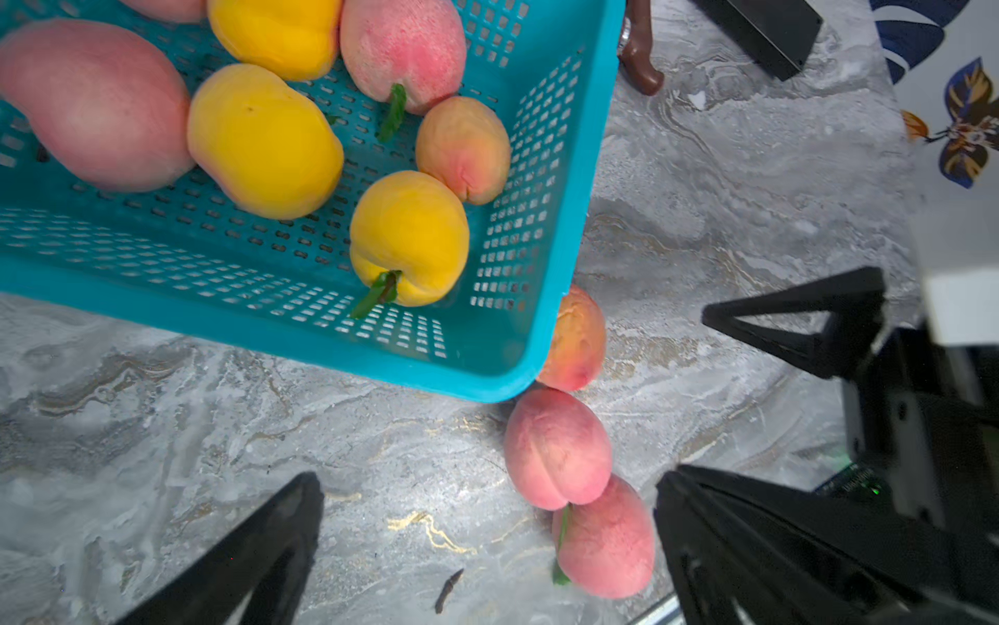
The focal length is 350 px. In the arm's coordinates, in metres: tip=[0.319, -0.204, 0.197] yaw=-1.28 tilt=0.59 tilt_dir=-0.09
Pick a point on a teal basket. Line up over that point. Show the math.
Teal basket: at (164, 259)
Spot straight below the gripper: (434, 383)
Error right in the image ≈ -0.155 m
Error up in the image ≈ 0.078 m
Image right, in the arm's axes = (cos(yaw), sin(yaw)) = (cos(-1.28), sin(-1.28)) = (0.287, -0.958)
Image up, in the arm's axes = (-sin(yaw), cos(yaw)) = (0.958, 0.287)
Move = error right · image right + error up · image up = -0.155 · (0.287, -0.958) + 0.078 · (0.958, 0.287) = (0.030, 0.171) m
Goal = tip + move = (0.319, -0.204) + (0.030, 0.171) = (0.349, -0.033) m
Distance to move = √(0.030² + 0.171²) = 0.174 m
Already lined up (within 0.02 m)? 0.174 ≥ 0.02, so no
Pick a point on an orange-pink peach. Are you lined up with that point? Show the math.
Orange-pink peach: at (556, 446)
Spot straight below the gripper: (434, 383)
Error right in the image ≈ 0.072 m
Error up in the image ≈ -0.029 m
Image right, in the arm's axes = (cos(yaw), sin(yaw)) = (cos(-1.28), sin(-1.28)) = (0.287, -0.958)
Image up, in the arm's axes = (-sin(yaw), cos(yaw)) = (0.958, 0.287)
Move = error right · image right + error up · image up = 0.072 · (0.287, -0.958) + (-0.029) · (0.958, 0.287) = (-0.007, -0.077) m
Goal = tip + move = (0.319, -0.204) + (-0.007, -0.077) = (0.312, -0.281) m
Distance to move = √((-0.007)² + (-0.077)²) = 0.077 m
Lined up (within 0.02 m)? 0.077 ≥ 0.02, so no
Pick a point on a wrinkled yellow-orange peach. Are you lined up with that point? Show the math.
Wrinkled yellow-orange peach: at (463, 141)
Spot straight below the gripper: (434, 383)
Error right in the image ≈ 0.011 m
Error up in the image ≈ 0.150 m
Image right, in the arm's axes = (cos(yaw), sin(yaw)) = (cos(-1.28), sin(-1.28)) = (0.287, -0.958)
Image up, in the arm's axes = (-sin(yaw), cos(yaw)) = (0.958, 0.287)
Move = error right · image right + error up · image up = 0.011 · (0.287, -0.958) + 0.150 · (0.958, 0.287) = (0.147, 0.033) m
Goal = tip + move = (0.319, -0.204) + (0.147, 0.033) = (0.466, -0.171) m
Distance to move = √(0.147² + 0.033²) = 0.151 m
Lined up (within 0.02 m)? 0.151 ≥ 0.02, so no
